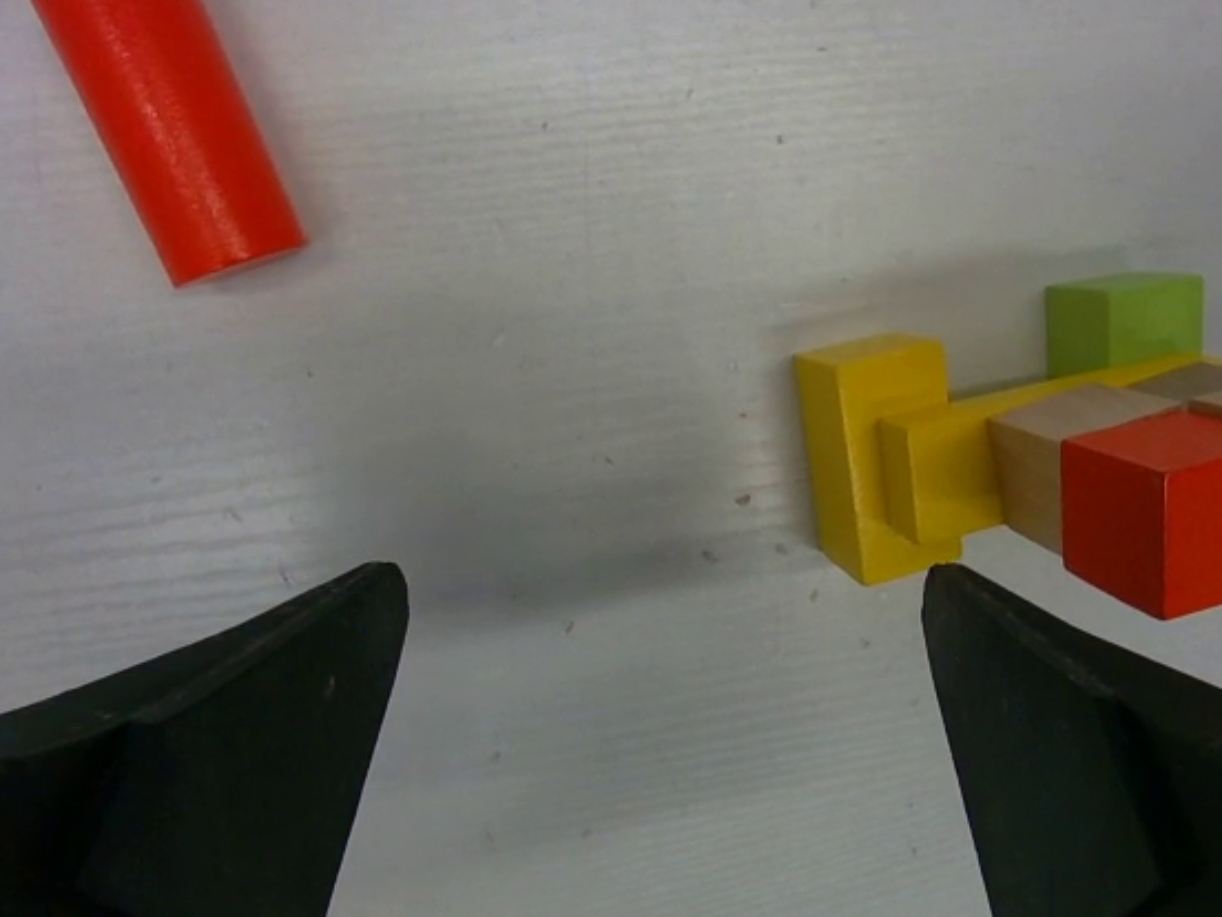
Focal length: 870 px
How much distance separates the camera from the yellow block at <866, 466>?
about 18.3 centimetres
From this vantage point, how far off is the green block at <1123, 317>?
about 19.4 centimetres
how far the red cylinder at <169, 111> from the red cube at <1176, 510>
about 17.5 centimetres
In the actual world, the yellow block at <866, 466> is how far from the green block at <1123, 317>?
about 7.0 centimetres
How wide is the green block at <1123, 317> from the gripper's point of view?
about 2.0 centimetres
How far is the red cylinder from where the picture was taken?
about 14.2 centimetres
